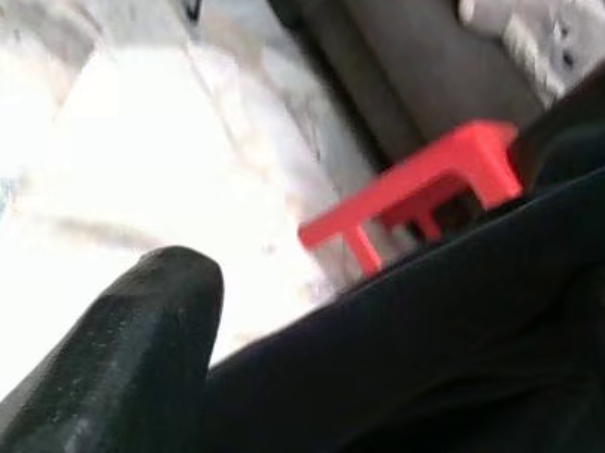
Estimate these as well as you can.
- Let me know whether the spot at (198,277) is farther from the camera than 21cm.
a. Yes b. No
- b
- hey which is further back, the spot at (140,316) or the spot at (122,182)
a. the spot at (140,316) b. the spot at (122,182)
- b
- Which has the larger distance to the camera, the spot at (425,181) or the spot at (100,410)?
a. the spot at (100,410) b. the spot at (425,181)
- b
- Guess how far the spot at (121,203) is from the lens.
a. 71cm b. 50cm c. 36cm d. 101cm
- d
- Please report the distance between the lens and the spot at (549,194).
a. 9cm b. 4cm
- a
